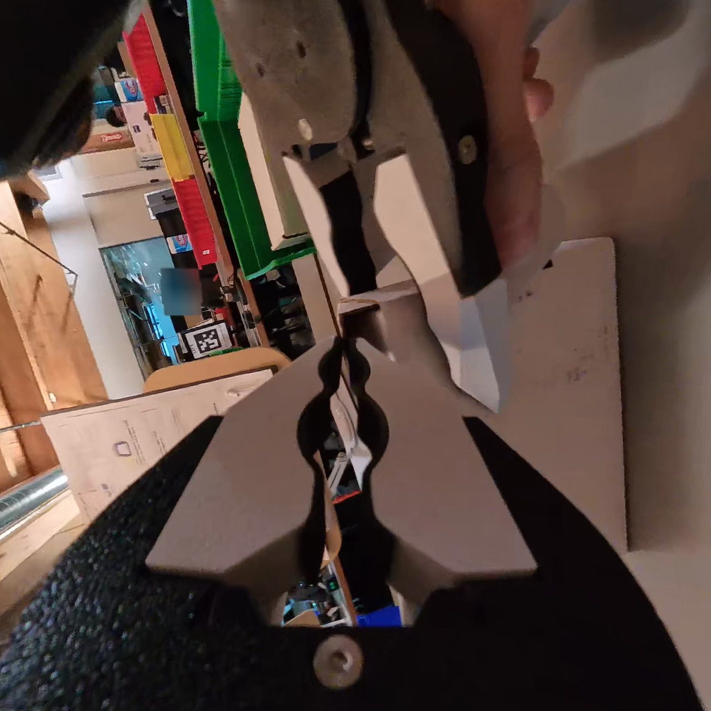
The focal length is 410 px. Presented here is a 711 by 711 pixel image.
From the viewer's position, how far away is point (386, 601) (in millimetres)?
2153

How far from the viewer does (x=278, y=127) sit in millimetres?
140

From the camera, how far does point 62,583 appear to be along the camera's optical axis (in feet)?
0.191

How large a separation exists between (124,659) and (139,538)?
2.0 cm

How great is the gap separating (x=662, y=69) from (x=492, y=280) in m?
0.098

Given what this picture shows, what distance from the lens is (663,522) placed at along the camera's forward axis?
18.2 cm

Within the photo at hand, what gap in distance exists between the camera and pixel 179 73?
1858 millimetres

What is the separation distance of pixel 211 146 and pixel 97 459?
0.502 meters

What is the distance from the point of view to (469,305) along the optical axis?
119 millimetres

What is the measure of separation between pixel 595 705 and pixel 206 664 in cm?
4.6

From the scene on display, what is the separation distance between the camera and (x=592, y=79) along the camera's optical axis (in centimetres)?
16.5

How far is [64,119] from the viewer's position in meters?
0.087

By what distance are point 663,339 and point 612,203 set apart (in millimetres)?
57

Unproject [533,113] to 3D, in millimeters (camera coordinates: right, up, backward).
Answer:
(62, 83, -151)

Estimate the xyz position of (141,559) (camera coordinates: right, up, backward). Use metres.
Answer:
(-0.035, -0.034, -0.062)

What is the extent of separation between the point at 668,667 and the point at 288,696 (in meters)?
0.049

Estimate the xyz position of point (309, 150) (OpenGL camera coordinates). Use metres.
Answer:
(-0.015, 0.067, -0.139)

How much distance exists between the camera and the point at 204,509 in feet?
0.233
